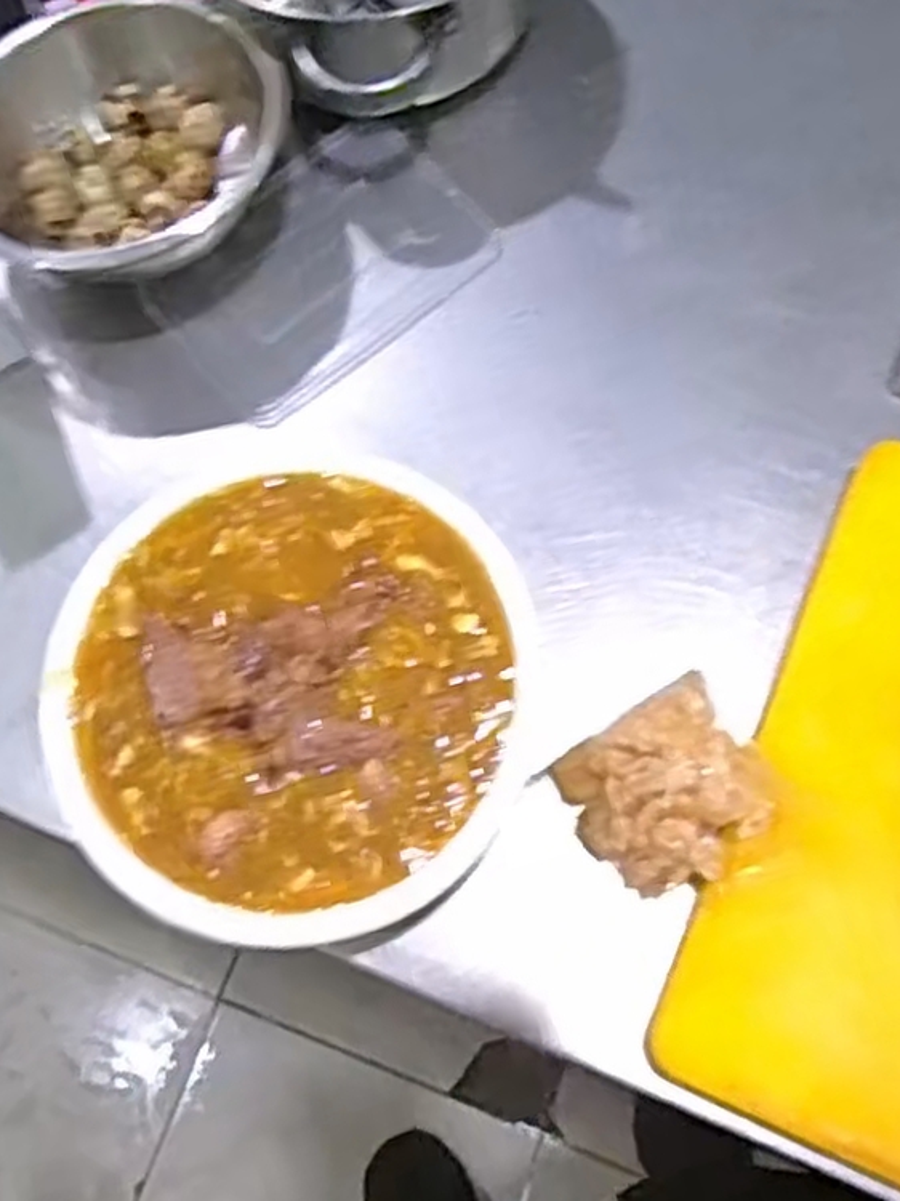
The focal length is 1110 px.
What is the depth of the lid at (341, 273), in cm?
60.1
